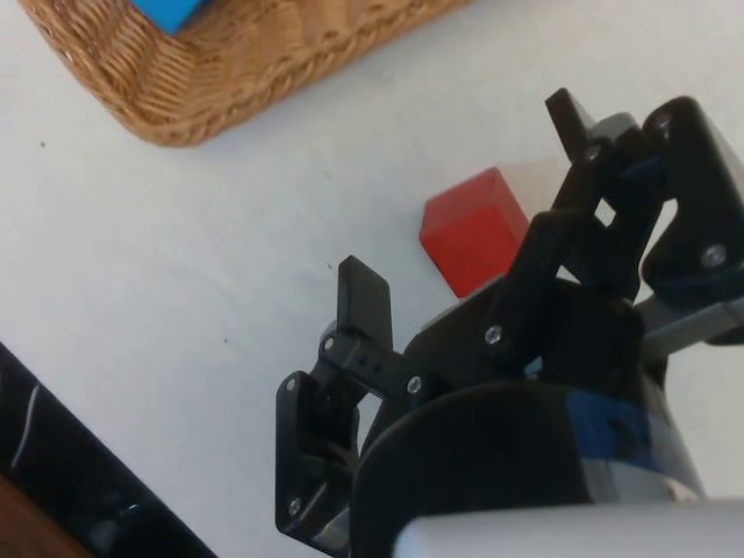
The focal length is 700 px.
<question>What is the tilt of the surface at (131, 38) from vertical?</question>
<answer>approximately 21°</answer>
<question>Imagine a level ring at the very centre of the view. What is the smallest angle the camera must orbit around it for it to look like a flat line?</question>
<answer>approximately 55°</answer>
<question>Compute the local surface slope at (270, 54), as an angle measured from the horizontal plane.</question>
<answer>approximately 69°</answer>
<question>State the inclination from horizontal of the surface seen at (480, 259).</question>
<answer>approximately 1°</answer>
